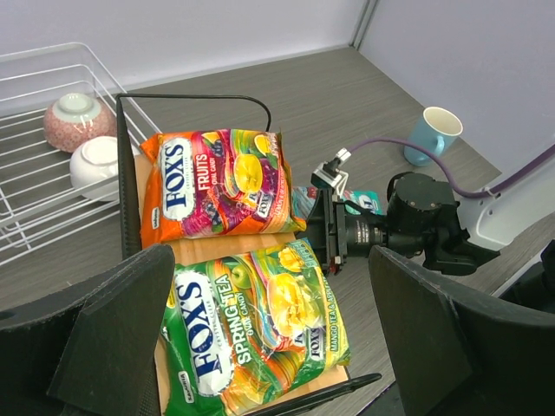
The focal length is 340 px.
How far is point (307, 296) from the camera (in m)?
0.29
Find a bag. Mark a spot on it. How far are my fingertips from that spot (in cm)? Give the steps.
Where the fingertips would meet: at (270, 251), depth ≈ 14.9 cm
Bag: at (253, 328), depth ≈ 26.7 cm
Forward = object depth - fingertip depth = 26.7 - 14.9 = 11.8 cm
Right of the fingertips ≈ -1.6 cm
Down from the fingertips ≈ 7.5 cm
Straight-line distance = √(forward² + right² + down²) = √(11.8² + (-1.6)² + 7.5²) = 14.1 cm
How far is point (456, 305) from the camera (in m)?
0.08
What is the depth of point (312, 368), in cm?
25.9
